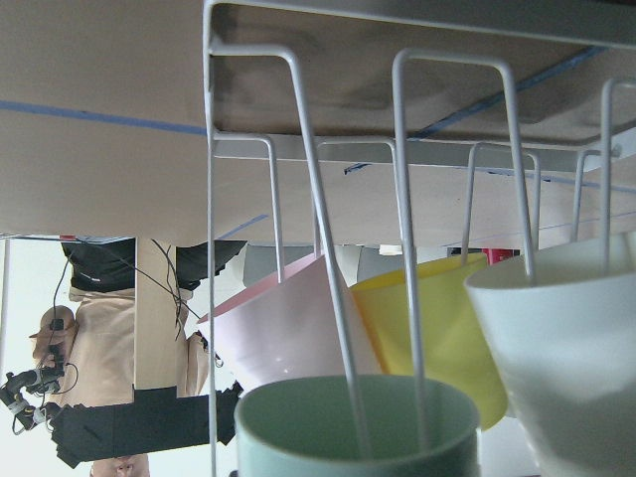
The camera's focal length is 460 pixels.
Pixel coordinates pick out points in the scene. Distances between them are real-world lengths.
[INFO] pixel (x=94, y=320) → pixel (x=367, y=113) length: 158 centimetres.
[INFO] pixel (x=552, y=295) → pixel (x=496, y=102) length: 13 centimetres.
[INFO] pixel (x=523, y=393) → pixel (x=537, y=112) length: 15 centimetres.
